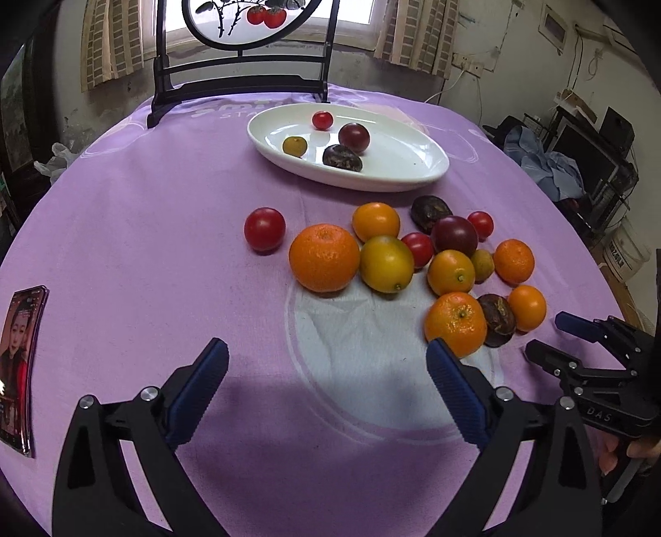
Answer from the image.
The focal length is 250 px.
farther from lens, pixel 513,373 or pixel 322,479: Pixel 513,373.
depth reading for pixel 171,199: 209 mm.
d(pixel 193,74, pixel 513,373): 1320 mm.
